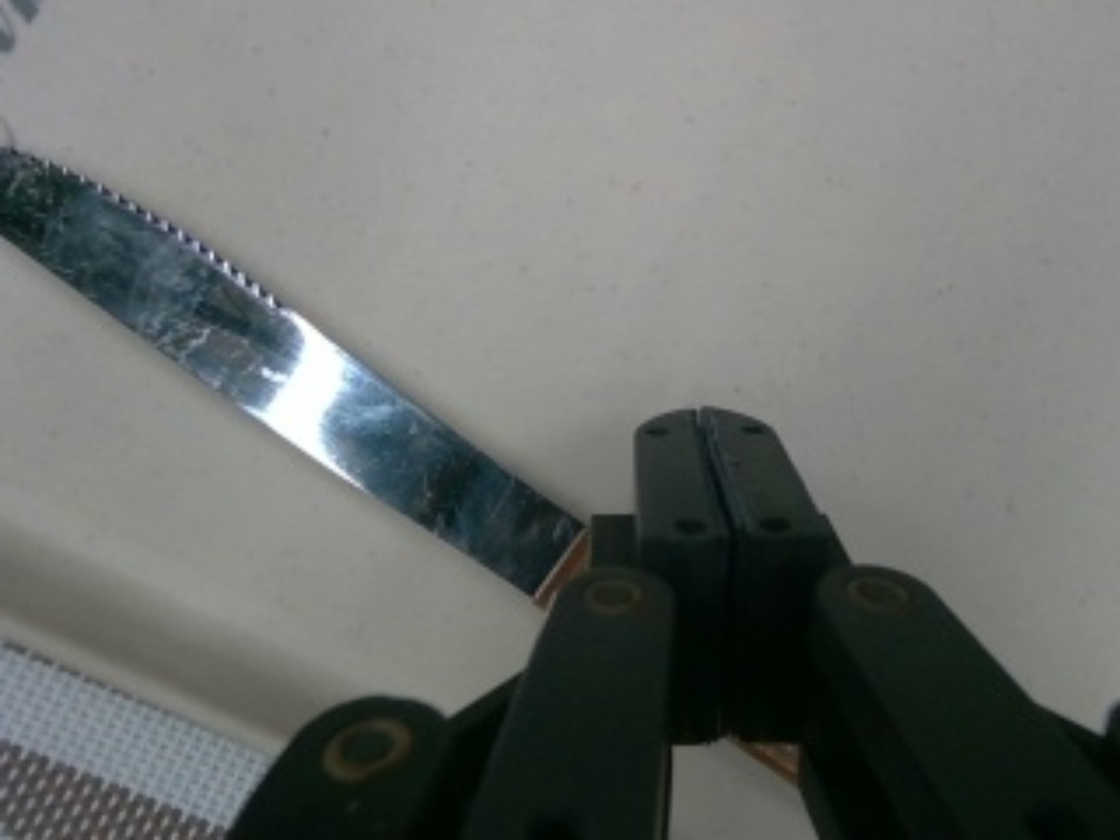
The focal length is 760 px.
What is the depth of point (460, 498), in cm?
11.2
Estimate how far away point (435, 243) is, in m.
0.11
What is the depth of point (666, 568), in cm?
7.4
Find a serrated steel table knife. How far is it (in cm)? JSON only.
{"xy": [253, 351], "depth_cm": 10.9}
